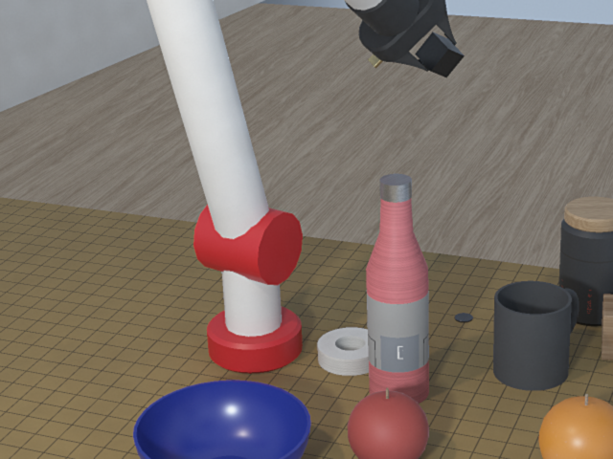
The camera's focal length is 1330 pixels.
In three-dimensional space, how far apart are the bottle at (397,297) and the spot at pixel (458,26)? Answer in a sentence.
I'd say 4.63 m.

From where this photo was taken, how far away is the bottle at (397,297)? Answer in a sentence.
That's 1.26 m.

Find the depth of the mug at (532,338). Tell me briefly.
Estimated at 1.30 m.

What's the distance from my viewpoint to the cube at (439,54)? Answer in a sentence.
The cube at (439,54) sits about 1.60 m away.

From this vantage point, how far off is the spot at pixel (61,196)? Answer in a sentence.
The depth is 4.16 m.

